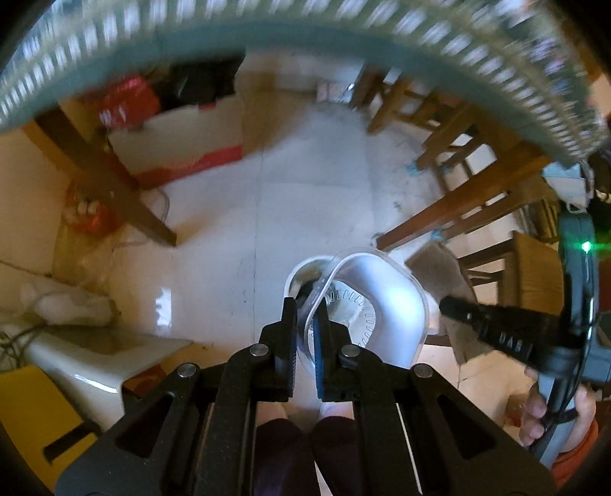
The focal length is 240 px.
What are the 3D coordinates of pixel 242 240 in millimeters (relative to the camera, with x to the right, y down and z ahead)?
(-178, -17, 655)

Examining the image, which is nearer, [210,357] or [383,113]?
[210,357]

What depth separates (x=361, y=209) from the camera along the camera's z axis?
764 mm

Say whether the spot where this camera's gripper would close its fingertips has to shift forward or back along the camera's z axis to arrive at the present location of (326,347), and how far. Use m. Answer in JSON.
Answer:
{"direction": "back", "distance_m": 0.046}

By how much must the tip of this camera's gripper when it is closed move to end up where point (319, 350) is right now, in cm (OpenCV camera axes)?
(0.6, 0.5, -4.7)

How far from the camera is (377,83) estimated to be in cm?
76.8

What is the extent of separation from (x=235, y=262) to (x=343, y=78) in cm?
88.3

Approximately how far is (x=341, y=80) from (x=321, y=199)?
59.4cm

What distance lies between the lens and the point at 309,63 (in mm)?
779

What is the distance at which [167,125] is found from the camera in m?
0.426

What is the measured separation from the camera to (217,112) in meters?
0.460

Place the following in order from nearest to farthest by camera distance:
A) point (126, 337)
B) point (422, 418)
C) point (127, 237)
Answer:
1. point (422, 418)
2. point (126, 337)
3. point (127, 237)

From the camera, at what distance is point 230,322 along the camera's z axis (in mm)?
590

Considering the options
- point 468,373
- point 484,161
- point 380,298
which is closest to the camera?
point 380,298

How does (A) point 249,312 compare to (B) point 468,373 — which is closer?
(A) point 249,312

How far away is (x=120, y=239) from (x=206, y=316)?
1.230 feet

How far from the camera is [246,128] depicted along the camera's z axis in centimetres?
76.0

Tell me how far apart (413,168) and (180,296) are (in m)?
0.936

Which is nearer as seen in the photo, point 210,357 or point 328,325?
point 328,325

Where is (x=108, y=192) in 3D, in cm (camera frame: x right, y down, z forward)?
(-32.8, -9.0, 28.3)

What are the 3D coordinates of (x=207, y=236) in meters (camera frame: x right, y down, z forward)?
(-0.280, -0.027, 0.636)

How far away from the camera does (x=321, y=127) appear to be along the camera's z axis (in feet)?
2.709

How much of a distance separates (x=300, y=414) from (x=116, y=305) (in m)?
0.636

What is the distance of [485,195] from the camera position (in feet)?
1.077

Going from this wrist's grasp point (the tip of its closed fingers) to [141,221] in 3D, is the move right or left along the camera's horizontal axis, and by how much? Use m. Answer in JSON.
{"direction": "left", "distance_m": 0.347}

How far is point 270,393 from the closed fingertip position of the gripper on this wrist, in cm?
6.7

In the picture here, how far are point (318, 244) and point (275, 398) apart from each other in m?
0.638
